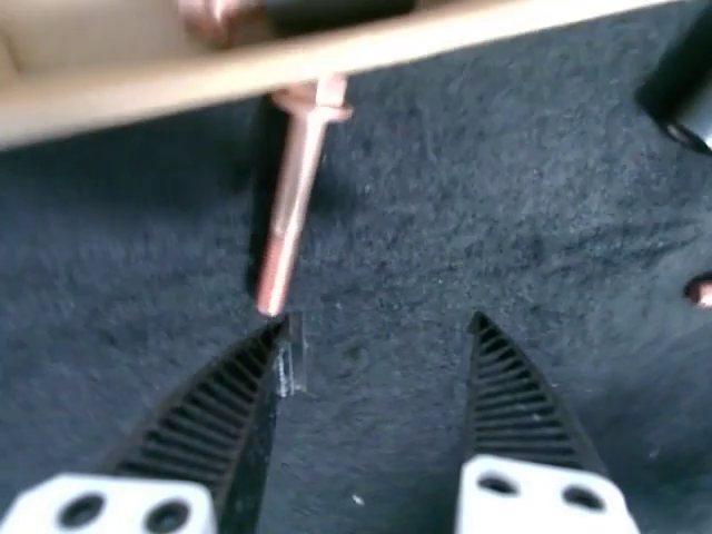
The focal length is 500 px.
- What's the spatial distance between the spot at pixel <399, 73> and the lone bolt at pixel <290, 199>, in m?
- approximately 0.044 m
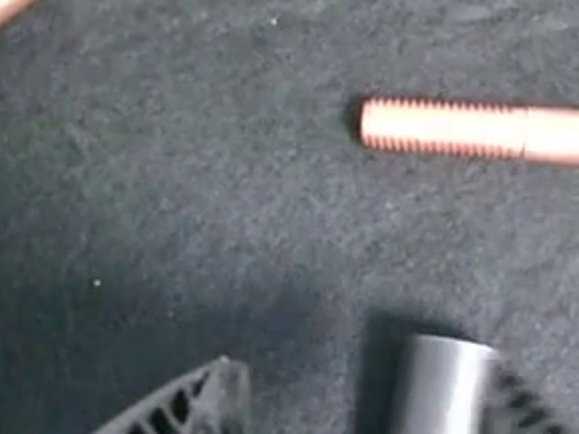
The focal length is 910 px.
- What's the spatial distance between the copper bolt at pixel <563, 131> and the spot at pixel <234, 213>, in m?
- approximately 0.064 m
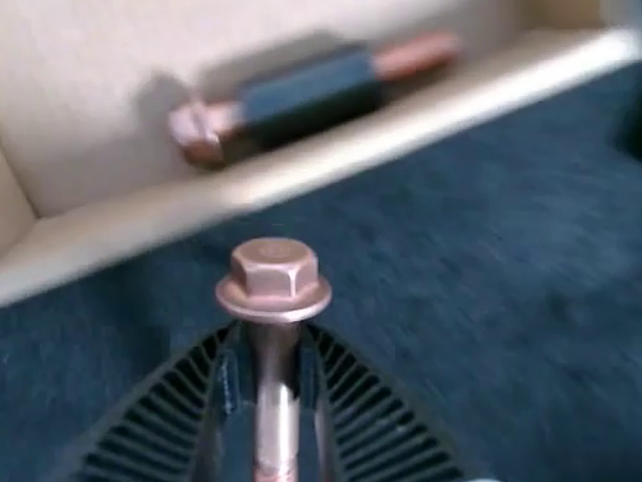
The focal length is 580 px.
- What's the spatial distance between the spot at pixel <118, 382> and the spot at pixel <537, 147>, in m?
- approximately 0.129 m
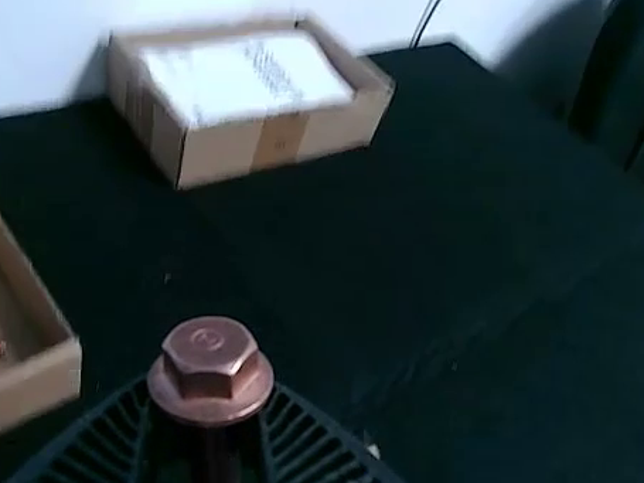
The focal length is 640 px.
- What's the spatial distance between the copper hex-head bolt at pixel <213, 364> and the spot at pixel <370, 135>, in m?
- approximately 0.432 m
